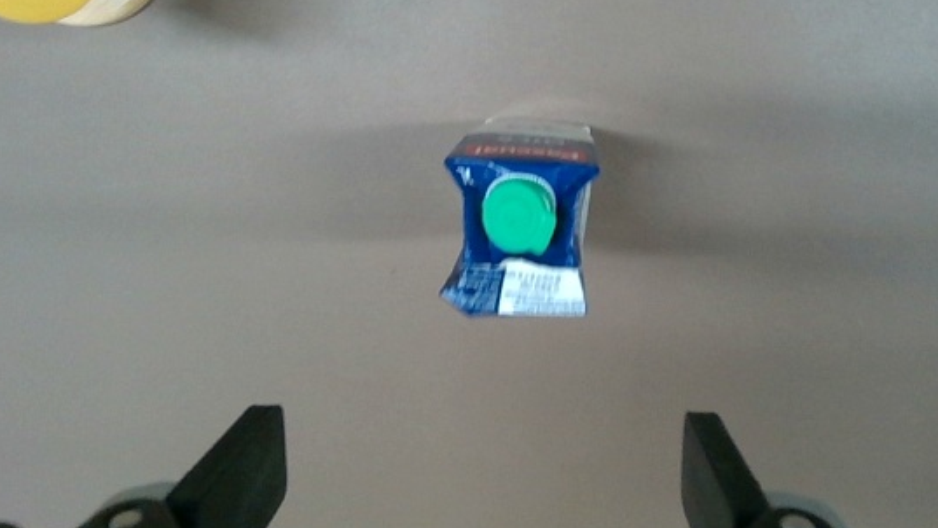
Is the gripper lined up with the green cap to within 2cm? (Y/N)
N
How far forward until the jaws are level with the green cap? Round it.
The green cap is 13cm ahead.
